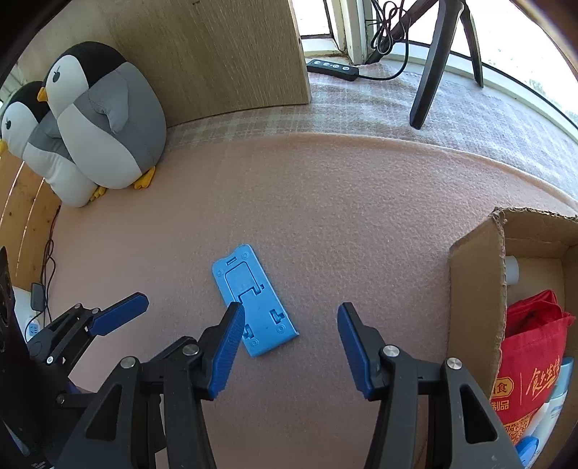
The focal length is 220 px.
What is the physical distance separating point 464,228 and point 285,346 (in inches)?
6.22

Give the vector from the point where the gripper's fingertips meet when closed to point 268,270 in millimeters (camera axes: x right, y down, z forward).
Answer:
(-16, -22, 29)

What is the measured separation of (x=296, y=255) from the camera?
0.157 m

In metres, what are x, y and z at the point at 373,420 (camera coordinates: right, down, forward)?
(0.057, 0.117, 0.112)

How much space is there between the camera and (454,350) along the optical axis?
0.330 ft

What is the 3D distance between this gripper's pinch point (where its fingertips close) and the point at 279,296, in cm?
2.4

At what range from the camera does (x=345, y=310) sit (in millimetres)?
108

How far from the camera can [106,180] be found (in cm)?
19.9

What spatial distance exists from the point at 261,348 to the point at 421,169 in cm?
18.4

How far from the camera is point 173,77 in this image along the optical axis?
17.4cm

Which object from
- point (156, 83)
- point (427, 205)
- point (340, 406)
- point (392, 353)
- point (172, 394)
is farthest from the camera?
point (156, 83)

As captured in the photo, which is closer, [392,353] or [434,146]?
[392,353]

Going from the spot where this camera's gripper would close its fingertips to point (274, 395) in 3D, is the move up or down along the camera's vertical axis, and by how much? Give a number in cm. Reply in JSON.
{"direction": "down", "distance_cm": 6.6}

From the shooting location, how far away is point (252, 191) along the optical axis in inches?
7.10

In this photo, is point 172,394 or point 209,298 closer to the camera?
point 172,394

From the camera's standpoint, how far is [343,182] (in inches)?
6.44

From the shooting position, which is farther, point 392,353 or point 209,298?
point 209,298

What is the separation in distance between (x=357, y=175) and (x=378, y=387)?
0.485 feet

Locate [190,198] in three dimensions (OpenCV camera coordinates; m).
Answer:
(-0.096, -0.050, 0.196)

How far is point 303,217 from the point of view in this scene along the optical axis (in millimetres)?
163

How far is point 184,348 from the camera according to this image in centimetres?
7.3

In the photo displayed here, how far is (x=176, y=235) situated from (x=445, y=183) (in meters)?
0.240

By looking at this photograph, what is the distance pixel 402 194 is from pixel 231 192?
141mm

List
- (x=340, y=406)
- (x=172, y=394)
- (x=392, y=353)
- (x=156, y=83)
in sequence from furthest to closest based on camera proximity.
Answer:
(x=156, y=83), (x=340, y=406), (x=392, y=353), (x=172, y=394)

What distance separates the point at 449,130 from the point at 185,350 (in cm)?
26.9

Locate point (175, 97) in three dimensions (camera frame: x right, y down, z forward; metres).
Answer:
(-0.144, -0.191, 0.203)

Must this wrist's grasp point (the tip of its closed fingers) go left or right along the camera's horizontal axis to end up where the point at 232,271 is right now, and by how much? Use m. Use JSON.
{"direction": "left", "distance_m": 0.043}
